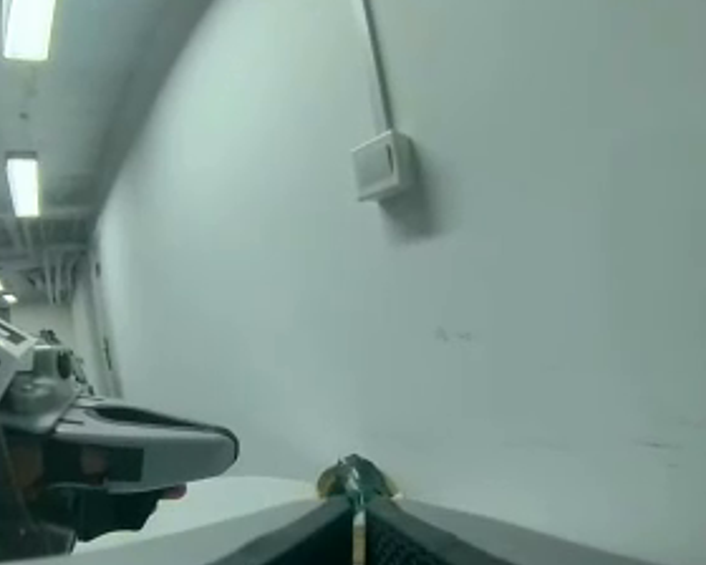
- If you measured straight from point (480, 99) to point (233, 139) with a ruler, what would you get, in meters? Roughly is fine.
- Somewhere around 0.74 meters.
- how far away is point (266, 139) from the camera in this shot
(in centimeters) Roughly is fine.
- 88 centimeters, roughly.
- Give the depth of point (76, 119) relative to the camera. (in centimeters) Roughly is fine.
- It's about 214 centimeters away.
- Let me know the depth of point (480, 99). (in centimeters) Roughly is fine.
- Roughly 48 centimeters from the viewpoint.
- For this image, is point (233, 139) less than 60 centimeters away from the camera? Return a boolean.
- False
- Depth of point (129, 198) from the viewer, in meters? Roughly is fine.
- It's about 1.96 meters away.
